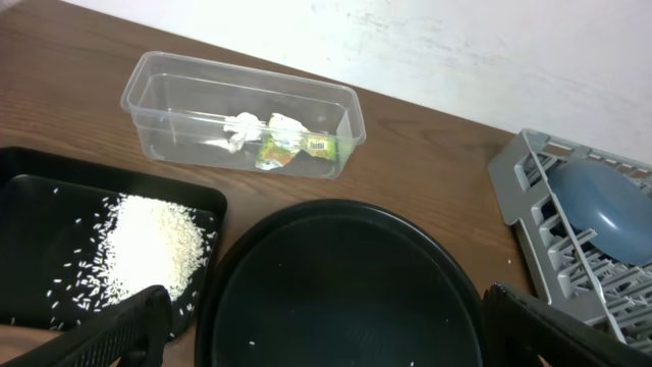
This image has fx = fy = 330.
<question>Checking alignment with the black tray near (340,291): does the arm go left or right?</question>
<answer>The answer is right.</answer>
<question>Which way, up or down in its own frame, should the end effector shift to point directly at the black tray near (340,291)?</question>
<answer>The gripper should go down.</answer>
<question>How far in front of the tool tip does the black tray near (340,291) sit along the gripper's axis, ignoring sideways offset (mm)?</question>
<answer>Close to 247 millimetres.</answer>
